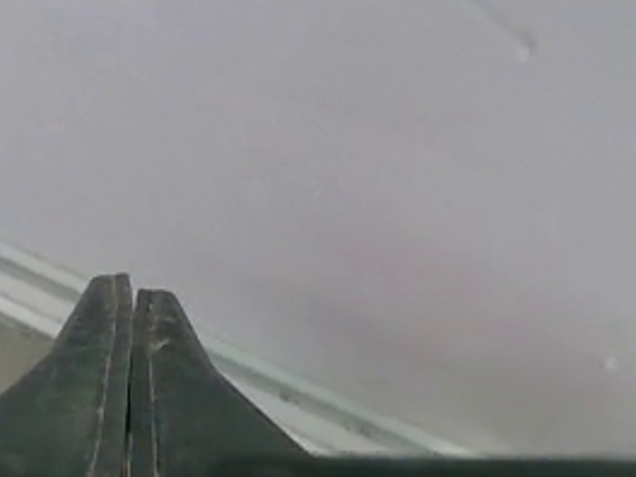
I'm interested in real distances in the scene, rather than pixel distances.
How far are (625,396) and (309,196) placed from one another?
157 mm

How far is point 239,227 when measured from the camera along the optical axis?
418 mm

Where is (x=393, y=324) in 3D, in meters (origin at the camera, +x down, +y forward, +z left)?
(0.038, 0.443, -0.033)

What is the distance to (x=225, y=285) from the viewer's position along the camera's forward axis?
490 mm

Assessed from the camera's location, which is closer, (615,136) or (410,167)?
(615,136)

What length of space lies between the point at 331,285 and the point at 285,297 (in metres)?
0.044

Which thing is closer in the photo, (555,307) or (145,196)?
(555,307)

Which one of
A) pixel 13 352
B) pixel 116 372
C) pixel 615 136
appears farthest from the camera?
pixel 13 352

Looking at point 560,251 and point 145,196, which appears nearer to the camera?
point 560,251

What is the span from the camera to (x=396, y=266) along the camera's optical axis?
1.276 feet

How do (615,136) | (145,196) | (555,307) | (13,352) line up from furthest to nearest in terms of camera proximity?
1. (13,352)
2. (145,196)
3. (555,307)
4. (615,136)

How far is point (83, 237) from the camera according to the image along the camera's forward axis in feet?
1.701

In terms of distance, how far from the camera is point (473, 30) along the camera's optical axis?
248mm

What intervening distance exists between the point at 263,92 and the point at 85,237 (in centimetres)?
23.8

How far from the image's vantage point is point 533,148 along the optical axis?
283mm

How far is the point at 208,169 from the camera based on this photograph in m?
0.378

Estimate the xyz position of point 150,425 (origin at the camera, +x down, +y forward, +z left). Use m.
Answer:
(0.017, 0.087, 0.016)

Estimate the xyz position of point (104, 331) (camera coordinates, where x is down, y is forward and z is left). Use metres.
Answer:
(0.012, 0.116, 0.027)

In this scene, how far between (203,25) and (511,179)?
106 mm

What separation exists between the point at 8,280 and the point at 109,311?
0.494 m

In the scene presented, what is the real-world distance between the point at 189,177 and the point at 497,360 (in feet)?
0.511

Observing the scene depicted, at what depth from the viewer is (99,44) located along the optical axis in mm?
324

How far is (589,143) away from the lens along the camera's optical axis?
27.2cm
